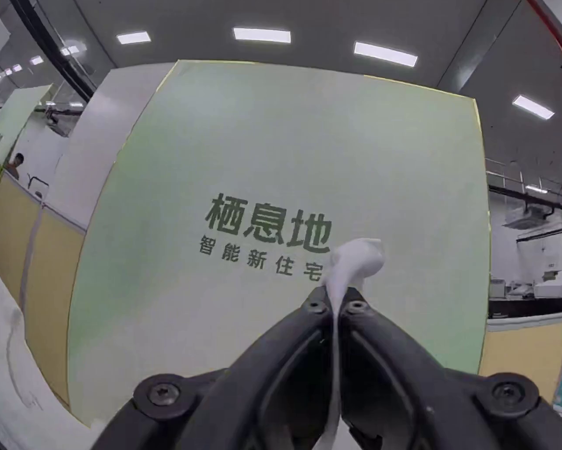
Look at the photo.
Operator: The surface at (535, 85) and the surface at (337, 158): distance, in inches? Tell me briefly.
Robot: The distance separating the surface at (535, 85) and the surface at (337, 158) is roughly 175.3 in.
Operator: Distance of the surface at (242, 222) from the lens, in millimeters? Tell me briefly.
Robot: The surface at (242, 222) lies at roughly 598 mm from the camera.
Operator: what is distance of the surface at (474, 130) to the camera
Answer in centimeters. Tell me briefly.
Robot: The surface at (474, 130) appears at a camera distance of 56.1 cm.
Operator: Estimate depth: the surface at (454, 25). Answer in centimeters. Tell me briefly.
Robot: Seen from the camera, the surface at (454, 25) lies at a depth of 231.7 cm.
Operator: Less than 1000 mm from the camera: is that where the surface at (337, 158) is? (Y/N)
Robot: Y
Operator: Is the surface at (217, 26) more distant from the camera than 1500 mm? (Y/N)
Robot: Y
